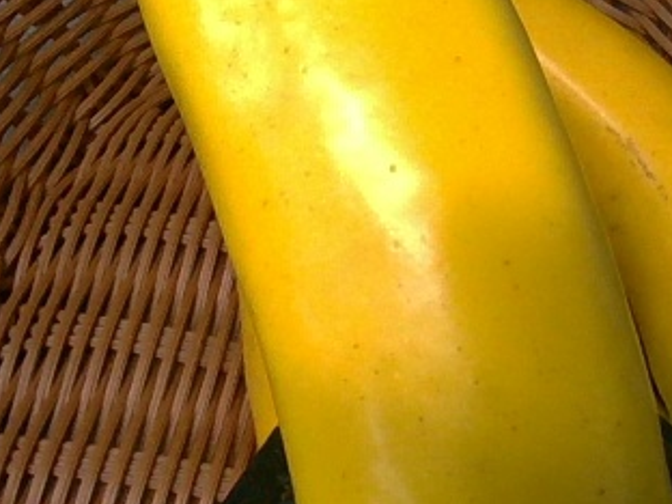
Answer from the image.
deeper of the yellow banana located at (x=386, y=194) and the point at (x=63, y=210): the point at (x=63, y=210)
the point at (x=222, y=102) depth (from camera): 8cm
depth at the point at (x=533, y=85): 8cm
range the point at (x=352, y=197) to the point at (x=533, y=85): 2cm
